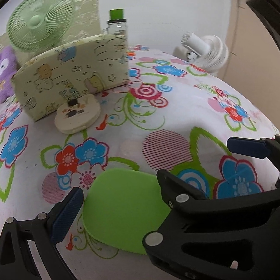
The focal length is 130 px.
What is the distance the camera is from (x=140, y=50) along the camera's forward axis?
1.408 ft

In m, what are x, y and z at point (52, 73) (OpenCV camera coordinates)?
(-0.127, -0.101, 0.145)

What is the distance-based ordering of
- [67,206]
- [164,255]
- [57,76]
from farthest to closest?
[57,76], [67,206], [164,255]

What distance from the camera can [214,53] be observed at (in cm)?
51.9

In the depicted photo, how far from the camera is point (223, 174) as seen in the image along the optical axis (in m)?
0.12

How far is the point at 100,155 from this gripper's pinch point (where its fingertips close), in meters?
0.05

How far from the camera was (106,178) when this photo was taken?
0.12 meters

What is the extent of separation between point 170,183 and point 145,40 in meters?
0.75

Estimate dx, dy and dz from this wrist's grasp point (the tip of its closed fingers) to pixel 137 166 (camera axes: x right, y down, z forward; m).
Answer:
(0.001, -0.018, 0.006)

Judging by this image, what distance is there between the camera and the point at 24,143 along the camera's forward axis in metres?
0.15

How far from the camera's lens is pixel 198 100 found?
0.693 feet

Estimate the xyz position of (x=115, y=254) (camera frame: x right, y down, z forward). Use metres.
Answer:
(-0.020, 0.096, 0.080)

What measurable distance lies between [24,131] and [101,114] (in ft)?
0.50

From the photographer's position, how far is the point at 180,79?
259 millimetres

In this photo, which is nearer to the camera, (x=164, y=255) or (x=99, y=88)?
(x=164, y=255)

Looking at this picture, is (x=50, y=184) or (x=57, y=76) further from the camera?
(x=57, y=76)

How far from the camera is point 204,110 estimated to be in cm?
19.3

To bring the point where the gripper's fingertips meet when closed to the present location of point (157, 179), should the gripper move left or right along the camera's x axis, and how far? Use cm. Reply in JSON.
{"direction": "right", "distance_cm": 1.9}

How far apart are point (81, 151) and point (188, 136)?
13.2 centimetres

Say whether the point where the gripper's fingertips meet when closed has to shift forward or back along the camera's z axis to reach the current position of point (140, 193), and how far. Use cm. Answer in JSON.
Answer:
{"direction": "back", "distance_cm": 2.1}

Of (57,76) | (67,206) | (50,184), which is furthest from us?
(57,76)

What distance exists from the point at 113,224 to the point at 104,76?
212 mm

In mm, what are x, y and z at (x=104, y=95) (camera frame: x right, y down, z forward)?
(-62, -79, 218)

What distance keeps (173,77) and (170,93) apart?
7.3 centimetres

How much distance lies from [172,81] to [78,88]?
18.2cm

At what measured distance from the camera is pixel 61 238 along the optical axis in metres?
0.06

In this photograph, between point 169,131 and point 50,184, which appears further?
point 169,131
